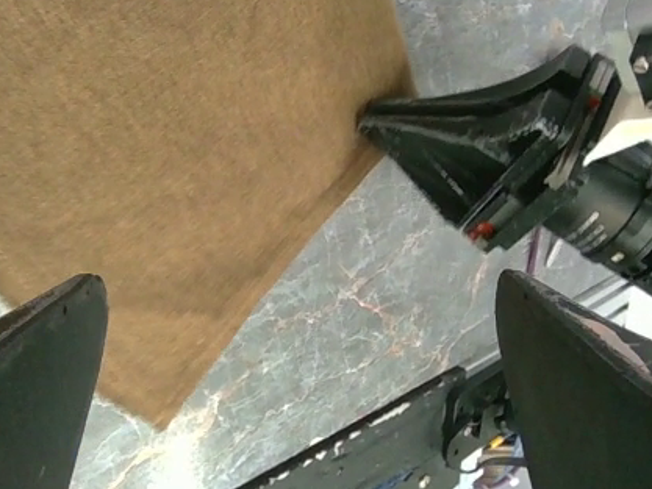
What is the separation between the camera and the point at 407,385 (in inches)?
19.86

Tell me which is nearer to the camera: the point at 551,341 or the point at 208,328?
the point at 551,341

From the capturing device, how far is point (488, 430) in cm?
59.8

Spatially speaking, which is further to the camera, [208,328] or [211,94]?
[208,328]

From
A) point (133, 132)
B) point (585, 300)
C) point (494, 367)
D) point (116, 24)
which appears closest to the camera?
point (116, 24)

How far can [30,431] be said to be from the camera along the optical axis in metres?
0.107

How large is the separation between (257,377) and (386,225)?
0.419ft

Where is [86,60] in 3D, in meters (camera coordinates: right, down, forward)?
(-0.093, -0.072, 0.255)

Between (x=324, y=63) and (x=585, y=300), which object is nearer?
(x=324, y=63)

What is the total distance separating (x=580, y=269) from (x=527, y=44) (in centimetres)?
28.6

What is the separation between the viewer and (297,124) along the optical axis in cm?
34.7

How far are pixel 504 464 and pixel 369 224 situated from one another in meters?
0.356

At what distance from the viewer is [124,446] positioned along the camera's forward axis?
32.4 cm

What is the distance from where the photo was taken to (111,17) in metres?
0.257

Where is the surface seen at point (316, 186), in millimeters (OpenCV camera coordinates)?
(-6, -32, 371)

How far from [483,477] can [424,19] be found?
432mm

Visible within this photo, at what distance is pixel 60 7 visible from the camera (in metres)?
0.241

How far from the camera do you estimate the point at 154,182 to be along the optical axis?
0.965 ft

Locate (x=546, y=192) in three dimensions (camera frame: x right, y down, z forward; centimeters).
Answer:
(9.8, -2.3, 30.4)

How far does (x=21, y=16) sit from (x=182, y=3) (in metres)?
0.069

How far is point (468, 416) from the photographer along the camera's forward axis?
22.47 inches

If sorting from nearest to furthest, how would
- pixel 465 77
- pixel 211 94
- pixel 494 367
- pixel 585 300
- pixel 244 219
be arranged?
pixel 211 94 → pixel 244 219 → pixel 465 77 → pixel 494 367 → pixel 585 300

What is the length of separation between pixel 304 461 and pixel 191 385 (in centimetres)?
12.3
